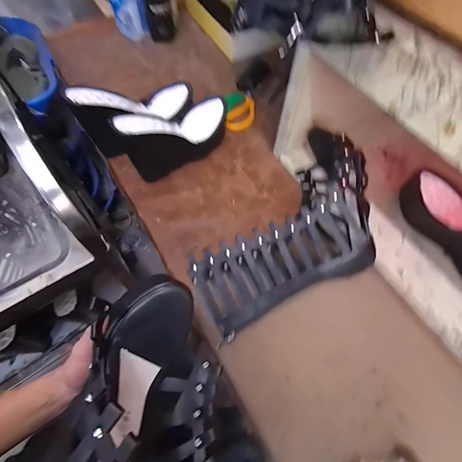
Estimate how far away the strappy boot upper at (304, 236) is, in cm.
42.0
